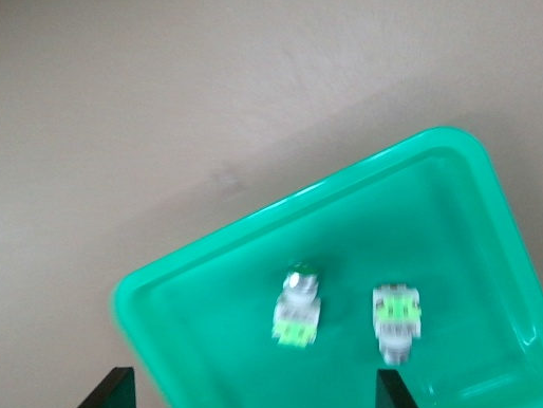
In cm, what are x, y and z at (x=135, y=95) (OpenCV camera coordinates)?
(-11.2, -8.9, 34.4)

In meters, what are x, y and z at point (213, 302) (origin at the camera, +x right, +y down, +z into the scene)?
(-0.053, 0.091, 0.374)

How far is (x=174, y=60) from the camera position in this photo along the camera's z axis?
1.095 feet

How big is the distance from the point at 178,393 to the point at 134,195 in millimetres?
182

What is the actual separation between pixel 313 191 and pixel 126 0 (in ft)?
0.685

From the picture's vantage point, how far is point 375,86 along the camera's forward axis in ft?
1.046

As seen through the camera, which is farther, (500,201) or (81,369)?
(81,369)

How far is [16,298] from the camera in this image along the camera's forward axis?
0.404m

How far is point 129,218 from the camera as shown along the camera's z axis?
1.212ft

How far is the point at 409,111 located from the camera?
1.050 feet

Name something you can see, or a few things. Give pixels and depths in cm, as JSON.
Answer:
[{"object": "green tray", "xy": [449, 209], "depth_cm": 32.9}]

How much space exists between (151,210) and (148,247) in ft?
0.116

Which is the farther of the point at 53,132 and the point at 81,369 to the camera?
the point at 81,369

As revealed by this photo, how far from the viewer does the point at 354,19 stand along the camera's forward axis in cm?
31.1

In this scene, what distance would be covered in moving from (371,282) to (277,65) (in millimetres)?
197

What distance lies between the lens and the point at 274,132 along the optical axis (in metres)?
0.337

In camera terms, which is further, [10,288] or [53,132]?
[10,288]

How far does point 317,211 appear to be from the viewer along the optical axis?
34.3 centimetres
